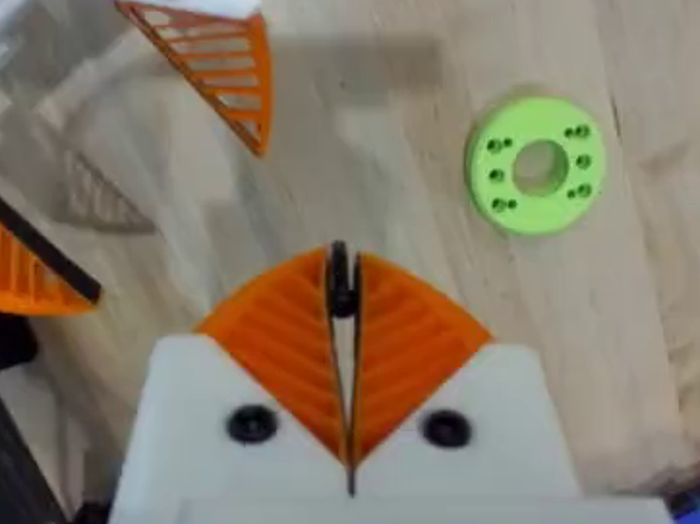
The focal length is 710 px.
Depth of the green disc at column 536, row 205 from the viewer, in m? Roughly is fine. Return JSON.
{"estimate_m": 0.46}

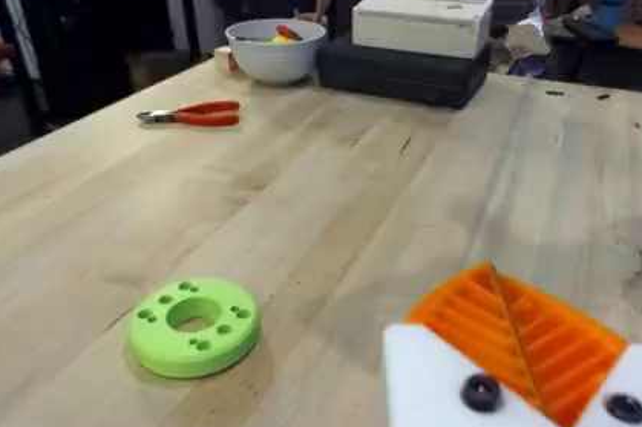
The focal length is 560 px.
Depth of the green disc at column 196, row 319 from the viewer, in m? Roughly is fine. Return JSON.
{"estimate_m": 0.41}

